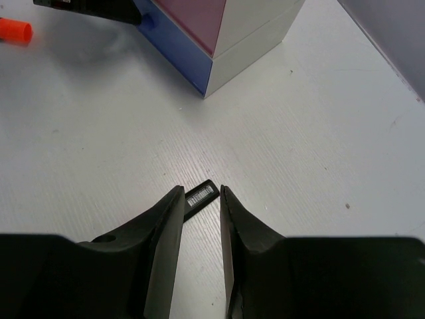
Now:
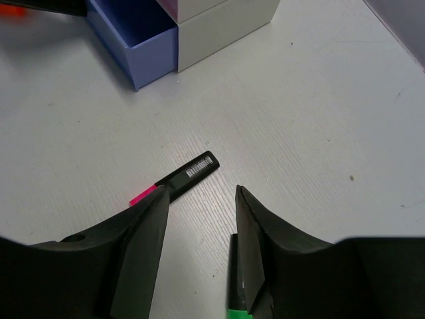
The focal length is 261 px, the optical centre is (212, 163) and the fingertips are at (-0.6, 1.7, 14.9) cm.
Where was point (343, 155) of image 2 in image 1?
[340, 184]
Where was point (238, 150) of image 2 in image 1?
[238, 178]
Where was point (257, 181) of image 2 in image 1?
[257, 209]
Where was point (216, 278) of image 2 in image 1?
[215, 305]
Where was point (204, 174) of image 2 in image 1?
[205, 202]
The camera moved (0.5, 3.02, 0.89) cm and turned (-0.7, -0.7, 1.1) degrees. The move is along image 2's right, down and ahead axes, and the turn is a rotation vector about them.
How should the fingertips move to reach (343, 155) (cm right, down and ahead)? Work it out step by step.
Match in image 1: (340, 184)
Lens distortion: small
With the camera's turn undone = (340, 184) rotated by (0.7, 0.7, -1.1) degrees = (344, 178)
Shift in y = 178 - 155 = 23 px
Pixels from centre = 178 - 163 = 15 px
Depth = (focal length * move down - pixels from centre * move ahead) / shift = (261 * 3.02 - 15 * 0.89) / 23 = (788.22 - 13.35) / 23 = 774.87 / 23 = 33.7 cm
Right of the camera ~ 17.1 cm
Down from the camera ~ -1.0 cm
Offset = (right, down, depth) - fingertips = (17.1, -1.0, 33.7) - (-0.6, 1.7, 14.9) = (17.7, -2.7, 18.8) cm
Is that point where the fingertips would close? no
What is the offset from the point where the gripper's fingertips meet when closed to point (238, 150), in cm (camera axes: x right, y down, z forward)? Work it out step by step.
Match in image 1: (238, 178)
Lens distortion: small
With the camera's turn undone = (238, 178) rotated by (0.7, 0.7, -1.1) degrees = (241, 174)
Shift in y = 174 - 150 = 24 px
Pixels from centre = 174 - 163 = 11 px
Depth = (focal length * move down - pixels from centre * move ahead) / shift = (261 * 3.02 - 11 * 0.89) / 24 = (788.22 - 9.79) / 24 = 778.43 / 24 = 32.4 cm
Right of the camera = (x - centre x) * depth / focal length = (238 - 212) * 32.4 / 261 = 3.2 cm
Down from the camera = (y - centre y) * depth / focal length = (150 - 163) * 32.4 / 261 = -1.6 cm
Offset = (right, down, depth) - fingertips = (3.2, -1.6, 32.4) - (-0.6, 1.7, 14.9) = (3.8, -3.3, 17.5) cm
Is that point where the fingertips would close? no
